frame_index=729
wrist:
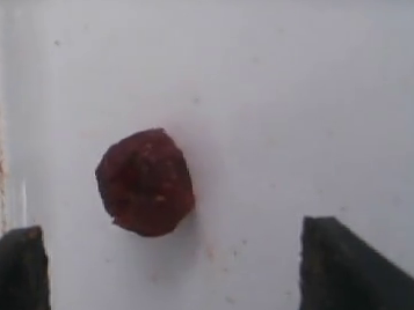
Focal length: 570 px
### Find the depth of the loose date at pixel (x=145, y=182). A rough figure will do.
The camera is 16 cm from the loose date at pixel (x=145, y=182).

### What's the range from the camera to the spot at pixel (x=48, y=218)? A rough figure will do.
The camera is 20 cm from the spot at pixel (x=48, y=218).

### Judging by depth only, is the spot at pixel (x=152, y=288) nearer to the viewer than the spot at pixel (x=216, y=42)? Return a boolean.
False

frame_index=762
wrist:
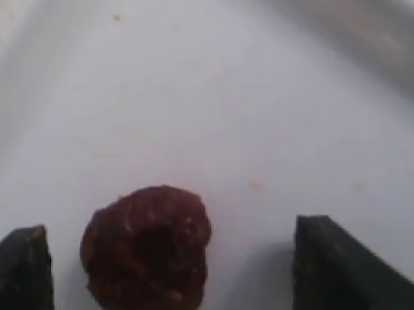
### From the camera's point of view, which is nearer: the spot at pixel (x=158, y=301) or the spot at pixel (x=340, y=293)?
Closer: the spot at pixel (x=340, y=293)

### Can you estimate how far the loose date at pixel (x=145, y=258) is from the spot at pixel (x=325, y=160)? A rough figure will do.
That's roughly 4 cm.

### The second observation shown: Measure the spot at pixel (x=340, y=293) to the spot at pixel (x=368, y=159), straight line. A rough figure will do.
The distance is about 4 cm.

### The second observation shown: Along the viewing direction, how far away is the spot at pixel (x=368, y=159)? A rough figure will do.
Depth: 13 cm.

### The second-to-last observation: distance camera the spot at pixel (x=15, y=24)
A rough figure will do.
Its depth is about 18 cm.

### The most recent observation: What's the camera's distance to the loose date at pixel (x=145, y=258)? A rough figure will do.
I'd estimate 12 cm.

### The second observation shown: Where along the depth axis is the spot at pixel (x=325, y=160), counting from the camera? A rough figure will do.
Its depth is about 13 cm.

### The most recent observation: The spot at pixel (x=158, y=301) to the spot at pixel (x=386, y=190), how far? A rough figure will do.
Straight line: 5 cm.

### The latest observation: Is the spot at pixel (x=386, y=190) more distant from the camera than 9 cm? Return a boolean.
True

